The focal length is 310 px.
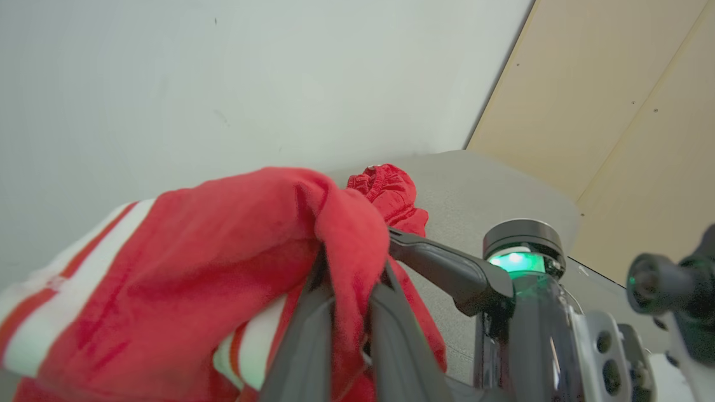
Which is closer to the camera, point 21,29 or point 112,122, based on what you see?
point 21,29

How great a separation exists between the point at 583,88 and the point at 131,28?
1506 millimetres

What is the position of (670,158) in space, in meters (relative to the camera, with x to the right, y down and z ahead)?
(1.171, -0.160, 1.167)

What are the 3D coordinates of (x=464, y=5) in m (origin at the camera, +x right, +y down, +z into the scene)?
(0.349, -0.641, 1.047)

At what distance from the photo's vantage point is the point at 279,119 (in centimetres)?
71.6

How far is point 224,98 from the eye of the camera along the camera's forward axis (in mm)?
594

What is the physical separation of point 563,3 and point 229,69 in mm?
1364

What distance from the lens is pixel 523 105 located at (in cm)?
141.4

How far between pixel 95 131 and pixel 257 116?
0.293 m

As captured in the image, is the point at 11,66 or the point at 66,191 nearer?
the point at 11,66

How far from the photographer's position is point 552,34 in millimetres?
1299

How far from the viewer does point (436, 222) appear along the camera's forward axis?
2.160 ft

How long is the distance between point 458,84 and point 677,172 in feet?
2.887

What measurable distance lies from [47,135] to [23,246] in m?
0.188

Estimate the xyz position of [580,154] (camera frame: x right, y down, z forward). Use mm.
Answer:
(934, -197, 1328)

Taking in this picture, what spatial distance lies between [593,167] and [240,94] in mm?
1403

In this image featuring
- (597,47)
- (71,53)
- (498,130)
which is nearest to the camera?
(71,53)

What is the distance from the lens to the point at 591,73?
1.251 m

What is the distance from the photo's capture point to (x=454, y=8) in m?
1.010

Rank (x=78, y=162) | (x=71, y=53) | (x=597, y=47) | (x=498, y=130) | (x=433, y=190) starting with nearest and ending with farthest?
(x=71, y=53), (x=78, y=162), (x=433, y=190), (x=597, y=47), (x=498, y=130)

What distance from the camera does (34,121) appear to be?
0.393m

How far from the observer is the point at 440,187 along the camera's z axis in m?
0.862

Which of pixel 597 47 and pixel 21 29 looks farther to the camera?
pixel 597 47
